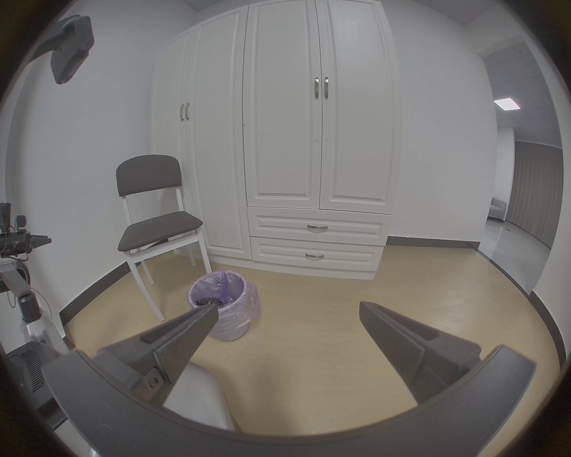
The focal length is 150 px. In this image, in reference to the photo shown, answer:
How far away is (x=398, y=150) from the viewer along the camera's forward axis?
1.952 ft

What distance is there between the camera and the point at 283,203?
0.812m

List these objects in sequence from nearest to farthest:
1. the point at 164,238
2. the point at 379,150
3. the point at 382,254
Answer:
the point at 164,238, the point at 379,150, the point at 382,254

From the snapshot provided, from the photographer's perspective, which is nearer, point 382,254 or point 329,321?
point 329,321

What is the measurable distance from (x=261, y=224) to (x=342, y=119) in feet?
2.271

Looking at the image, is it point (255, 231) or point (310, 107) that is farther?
point (255, 231)

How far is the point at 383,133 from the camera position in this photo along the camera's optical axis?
58.3 centimetres

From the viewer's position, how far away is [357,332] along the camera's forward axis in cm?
58.3

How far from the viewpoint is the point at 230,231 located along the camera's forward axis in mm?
952

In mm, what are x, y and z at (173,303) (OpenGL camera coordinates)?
(-637, -422, -703)

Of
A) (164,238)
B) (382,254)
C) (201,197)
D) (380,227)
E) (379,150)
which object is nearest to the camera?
(164,238)

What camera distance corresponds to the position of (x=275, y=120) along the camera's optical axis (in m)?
0.660

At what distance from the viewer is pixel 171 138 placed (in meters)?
0.778

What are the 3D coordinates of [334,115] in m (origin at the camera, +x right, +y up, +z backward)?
(0.227, 0.528, -0.602)

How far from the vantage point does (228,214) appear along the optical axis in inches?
35.76

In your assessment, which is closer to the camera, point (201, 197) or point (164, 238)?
point (164, 238)

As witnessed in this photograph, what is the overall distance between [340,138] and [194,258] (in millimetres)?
1295

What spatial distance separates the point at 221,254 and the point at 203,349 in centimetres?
64.5

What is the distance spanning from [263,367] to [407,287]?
3.089 feet

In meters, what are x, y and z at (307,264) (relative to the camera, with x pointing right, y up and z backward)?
(0.134, -0.222, -0.937)

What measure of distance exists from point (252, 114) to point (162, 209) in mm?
972

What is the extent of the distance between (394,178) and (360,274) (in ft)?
1.956

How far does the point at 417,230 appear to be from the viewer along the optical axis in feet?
4.004
